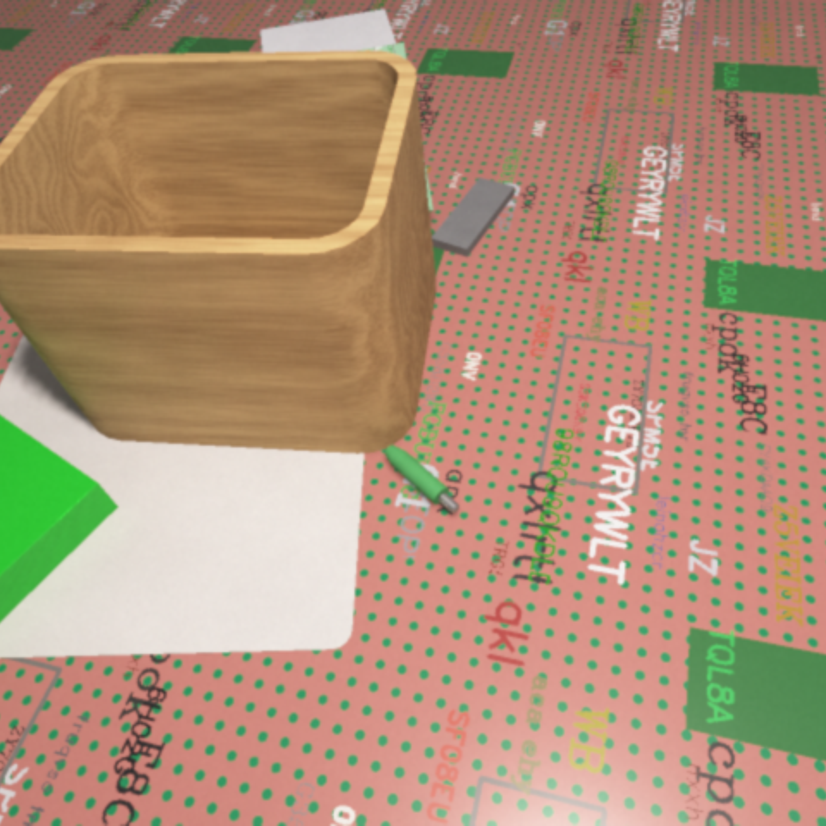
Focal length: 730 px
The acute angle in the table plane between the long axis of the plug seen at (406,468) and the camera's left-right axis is 48°.
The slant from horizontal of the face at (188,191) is 90°.
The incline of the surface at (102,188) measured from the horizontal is 90°.
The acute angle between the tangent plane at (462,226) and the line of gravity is 90°.
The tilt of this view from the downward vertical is 37°.
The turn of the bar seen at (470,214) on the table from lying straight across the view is 60°.
